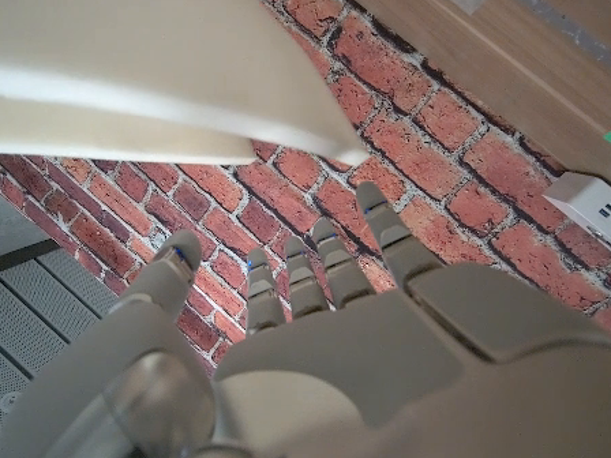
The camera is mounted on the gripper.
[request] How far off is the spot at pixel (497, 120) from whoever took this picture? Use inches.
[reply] 20.9
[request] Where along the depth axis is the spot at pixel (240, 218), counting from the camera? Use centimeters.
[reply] 64.3
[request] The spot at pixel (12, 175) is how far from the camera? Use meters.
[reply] 0.712
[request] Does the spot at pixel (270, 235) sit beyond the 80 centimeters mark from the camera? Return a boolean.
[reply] false
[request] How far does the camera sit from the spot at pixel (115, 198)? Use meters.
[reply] 0.685
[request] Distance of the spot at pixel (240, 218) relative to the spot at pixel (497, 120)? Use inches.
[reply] 18.6
